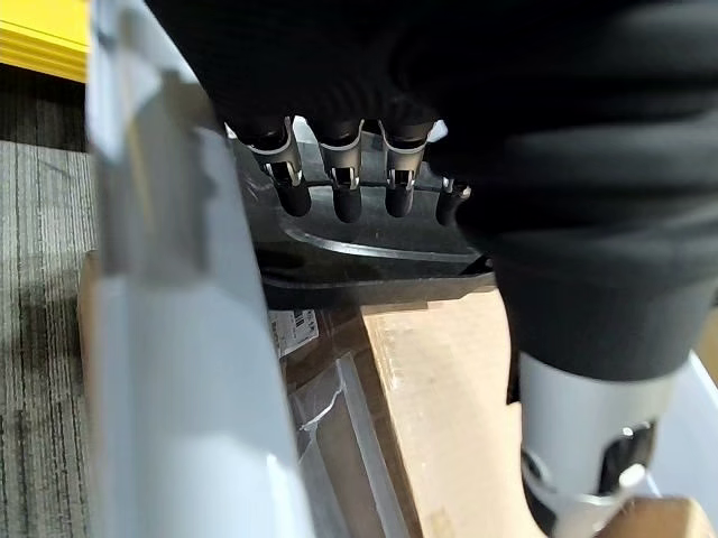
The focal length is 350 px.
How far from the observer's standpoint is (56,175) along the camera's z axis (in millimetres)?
649

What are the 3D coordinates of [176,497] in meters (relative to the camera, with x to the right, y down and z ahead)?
(-0.034, 0.037, 0.063)

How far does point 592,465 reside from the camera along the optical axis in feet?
0.219

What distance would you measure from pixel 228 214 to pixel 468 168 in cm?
6.2

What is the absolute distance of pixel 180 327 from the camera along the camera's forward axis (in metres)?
0.076

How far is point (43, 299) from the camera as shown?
0.572 m

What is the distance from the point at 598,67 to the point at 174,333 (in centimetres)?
8.5

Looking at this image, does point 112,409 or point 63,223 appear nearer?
point 112,409

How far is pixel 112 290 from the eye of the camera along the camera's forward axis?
0.082 m

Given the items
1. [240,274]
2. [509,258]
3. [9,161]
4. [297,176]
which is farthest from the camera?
[9,161]

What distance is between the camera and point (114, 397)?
7.3cm

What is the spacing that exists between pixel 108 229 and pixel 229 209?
0.094 ft

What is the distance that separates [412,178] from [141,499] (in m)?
0.144

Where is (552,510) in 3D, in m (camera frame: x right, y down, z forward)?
(0.039, 0.046, 0.074)

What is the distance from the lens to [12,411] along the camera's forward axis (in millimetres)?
502

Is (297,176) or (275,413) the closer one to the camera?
(275,413)

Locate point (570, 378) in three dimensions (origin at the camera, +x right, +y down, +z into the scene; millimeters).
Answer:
(36, 16, 63)

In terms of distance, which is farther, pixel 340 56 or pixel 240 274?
pixel 240 274

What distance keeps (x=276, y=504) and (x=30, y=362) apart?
684 millimetres

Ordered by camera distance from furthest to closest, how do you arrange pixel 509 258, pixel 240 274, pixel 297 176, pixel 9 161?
1. pixel 9 161
2. pixel 297 176
3. pixel 240 274
4. pixel 509 258

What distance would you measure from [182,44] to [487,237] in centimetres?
6.8

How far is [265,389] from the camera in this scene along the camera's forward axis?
0.076 metres

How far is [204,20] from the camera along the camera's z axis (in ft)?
0.204
